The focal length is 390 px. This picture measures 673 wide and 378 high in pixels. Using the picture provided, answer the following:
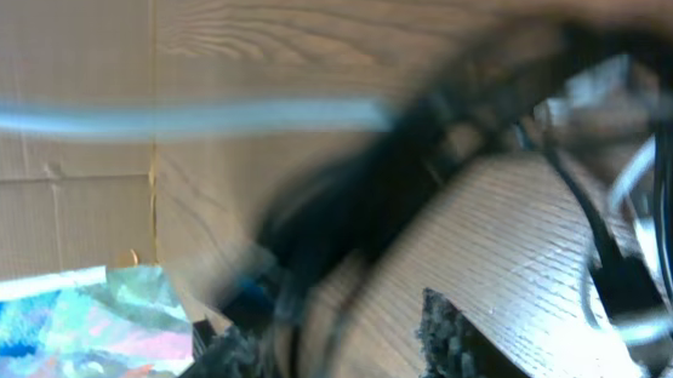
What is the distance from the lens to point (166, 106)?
0.711 metres

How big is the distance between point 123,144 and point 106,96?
0.322 ft

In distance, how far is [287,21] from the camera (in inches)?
13.18

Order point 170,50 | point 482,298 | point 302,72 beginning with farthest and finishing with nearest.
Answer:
point 170,50 > point 302,72 > point 482,298

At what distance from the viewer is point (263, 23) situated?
374mm

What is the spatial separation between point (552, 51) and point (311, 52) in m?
0.191

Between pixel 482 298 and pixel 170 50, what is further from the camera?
pixel 170 50

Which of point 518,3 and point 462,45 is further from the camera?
point 462,45

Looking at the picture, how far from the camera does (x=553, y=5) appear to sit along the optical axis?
15.9 centimetres

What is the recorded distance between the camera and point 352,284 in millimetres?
285

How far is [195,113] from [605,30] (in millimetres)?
523

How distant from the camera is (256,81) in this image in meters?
0.395

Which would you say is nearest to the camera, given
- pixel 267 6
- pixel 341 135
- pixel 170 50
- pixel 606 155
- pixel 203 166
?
pixel 606 155

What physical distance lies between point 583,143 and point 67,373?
107.5 cm

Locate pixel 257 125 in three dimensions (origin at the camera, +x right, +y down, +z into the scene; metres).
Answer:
(-0.080, -0.064, 0.399)

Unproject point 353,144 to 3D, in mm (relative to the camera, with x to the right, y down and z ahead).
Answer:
(12, -31, 273)

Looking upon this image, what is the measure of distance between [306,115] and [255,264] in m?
0.190

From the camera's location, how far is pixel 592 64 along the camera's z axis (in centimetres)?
14.9

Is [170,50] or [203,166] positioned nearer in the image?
[203,166]

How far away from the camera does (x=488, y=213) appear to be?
0.190 metres

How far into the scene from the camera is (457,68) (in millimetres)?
199

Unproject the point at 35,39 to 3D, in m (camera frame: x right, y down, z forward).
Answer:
(-0.517, -0.258, 0.674)

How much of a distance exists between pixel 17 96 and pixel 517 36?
0.818 m
